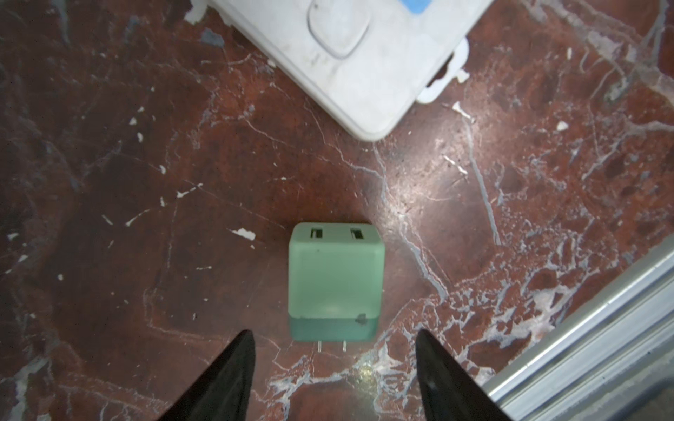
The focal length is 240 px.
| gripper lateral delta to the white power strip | right by 1 centimetre |
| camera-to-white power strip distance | 7 centimetres |
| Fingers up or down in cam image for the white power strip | up |
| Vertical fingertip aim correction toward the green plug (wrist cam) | up |
